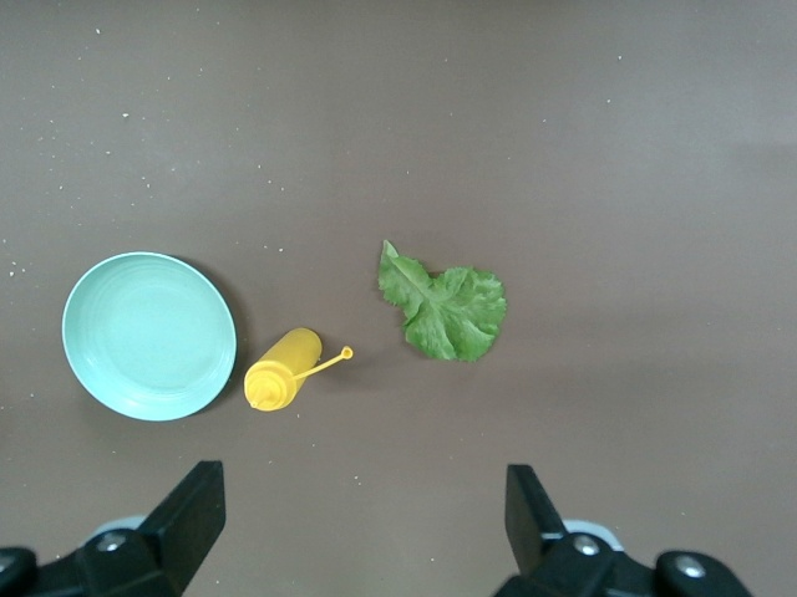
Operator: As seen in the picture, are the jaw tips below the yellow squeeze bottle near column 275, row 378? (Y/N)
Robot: Y
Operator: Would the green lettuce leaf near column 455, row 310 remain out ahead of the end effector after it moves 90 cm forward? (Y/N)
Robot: N
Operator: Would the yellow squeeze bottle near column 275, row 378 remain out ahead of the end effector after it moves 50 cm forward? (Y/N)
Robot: N
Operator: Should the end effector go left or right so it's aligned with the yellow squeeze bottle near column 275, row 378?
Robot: Left
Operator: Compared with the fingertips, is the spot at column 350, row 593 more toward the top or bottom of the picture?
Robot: Bottom
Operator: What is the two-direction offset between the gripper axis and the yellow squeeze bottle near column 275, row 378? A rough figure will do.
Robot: Left by 10 cm / down by 4 cm
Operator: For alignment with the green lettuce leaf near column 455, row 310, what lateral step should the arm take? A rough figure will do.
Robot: Right by 8 cm
